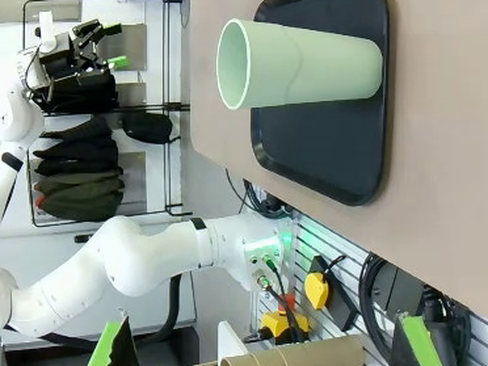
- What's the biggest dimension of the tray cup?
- Lengthwise, the tray cup comes in at around 17.2 cm.
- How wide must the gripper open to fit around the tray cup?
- The tray cup is roughly 7.5 cm across.
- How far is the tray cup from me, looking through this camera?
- The z-distance from the camera to the tray cup is 42.7 cm.
